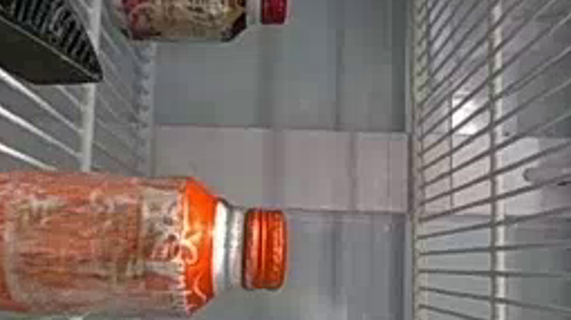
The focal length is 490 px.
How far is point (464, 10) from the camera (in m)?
0.42
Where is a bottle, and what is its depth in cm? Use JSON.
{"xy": [92, 242], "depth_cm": 19.5}
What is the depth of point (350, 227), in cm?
50.6
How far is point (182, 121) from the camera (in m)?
0.51
